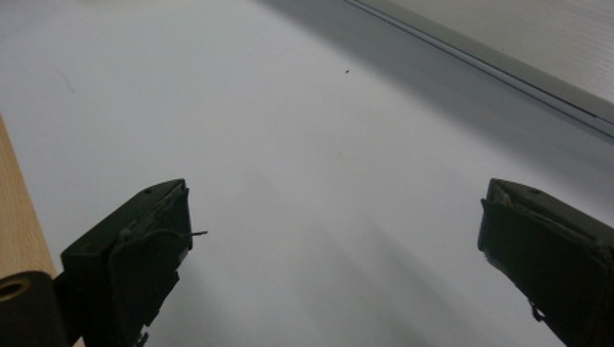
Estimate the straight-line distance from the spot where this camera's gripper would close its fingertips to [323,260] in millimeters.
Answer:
39

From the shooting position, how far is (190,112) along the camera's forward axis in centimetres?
19.2

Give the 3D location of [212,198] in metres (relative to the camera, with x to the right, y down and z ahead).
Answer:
(-0.047, 0.012, 0.158)

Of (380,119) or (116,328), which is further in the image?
(380,119)

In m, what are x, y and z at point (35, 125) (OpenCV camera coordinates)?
(-0.169, -0.031, 0.195)

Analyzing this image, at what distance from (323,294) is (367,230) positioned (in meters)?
0.03

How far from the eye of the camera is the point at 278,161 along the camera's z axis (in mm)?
167

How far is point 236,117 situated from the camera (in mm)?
186

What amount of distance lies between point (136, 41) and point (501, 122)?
253 millimetres

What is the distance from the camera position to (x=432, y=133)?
0.17 metres

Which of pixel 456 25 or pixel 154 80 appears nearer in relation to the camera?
pixel 456 25

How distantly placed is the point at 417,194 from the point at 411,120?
0.05m

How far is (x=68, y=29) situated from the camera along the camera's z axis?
0.25 meters

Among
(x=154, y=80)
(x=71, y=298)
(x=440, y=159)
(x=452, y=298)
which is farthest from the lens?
(x=154, y=80)

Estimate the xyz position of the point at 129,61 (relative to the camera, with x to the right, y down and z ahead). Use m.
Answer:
(-0.126, -0.081, 0.223)

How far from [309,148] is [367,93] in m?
0.05

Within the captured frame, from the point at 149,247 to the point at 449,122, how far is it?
0.521 ft

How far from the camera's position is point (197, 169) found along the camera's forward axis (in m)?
0.17

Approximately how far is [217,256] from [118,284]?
8.3 centimetres

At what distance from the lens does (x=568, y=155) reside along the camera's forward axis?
6.07 inches

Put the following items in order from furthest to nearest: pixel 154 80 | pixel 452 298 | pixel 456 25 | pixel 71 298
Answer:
pixel 154 80 > pixel 456 25 > pixel 452 298 > pixel 71 298

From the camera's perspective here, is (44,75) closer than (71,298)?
No

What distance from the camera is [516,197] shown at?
79mm

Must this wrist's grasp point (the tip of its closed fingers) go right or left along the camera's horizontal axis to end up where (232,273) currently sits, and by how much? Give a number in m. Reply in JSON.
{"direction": "left", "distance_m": 0.041}

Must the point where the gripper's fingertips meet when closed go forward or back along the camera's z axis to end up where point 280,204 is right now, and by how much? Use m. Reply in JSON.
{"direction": "forward", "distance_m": 0.041}

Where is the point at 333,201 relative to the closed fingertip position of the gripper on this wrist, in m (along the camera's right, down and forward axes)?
(0.005, 0.005, 0.040)

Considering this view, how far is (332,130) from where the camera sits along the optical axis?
175 millimetres
